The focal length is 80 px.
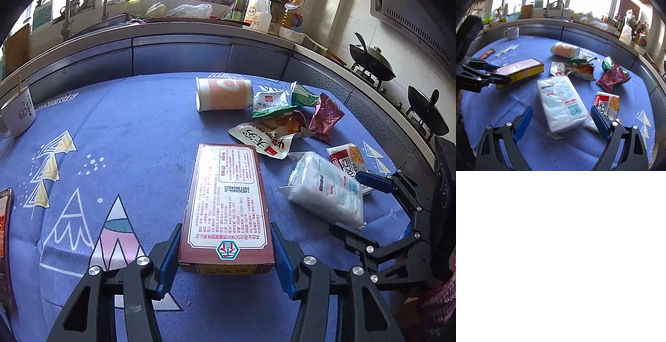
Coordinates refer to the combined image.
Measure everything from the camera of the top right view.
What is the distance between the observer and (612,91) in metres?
0.196

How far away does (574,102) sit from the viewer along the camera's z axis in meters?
0.118

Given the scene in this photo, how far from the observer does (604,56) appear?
616 mm

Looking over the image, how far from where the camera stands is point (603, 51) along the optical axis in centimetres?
58.9

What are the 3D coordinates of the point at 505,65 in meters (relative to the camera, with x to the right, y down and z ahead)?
(-0.186, -0.066, 0.212)

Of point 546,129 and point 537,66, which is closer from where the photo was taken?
point 546,129

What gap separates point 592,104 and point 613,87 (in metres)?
0.108

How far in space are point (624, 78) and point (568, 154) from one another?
21.3cm

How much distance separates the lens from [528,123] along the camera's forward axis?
9.1cm

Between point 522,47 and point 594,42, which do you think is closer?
point 522,47

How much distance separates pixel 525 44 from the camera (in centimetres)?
34.3

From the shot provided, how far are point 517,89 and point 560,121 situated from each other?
119mm

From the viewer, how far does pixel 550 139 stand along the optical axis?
0.106 m

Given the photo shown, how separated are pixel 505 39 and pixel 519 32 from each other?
207 millimetres

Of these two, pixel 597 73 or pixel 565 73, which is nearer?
pixel 565 73

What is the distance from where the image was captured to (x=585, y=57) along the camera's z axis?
9.24 inches

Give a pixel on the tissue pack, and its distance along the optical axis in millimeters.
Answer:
(561,102), 116 millimeters

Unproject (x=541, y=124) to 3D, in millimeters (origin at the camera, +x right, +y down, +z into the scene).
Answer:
(-34, 64, 122)
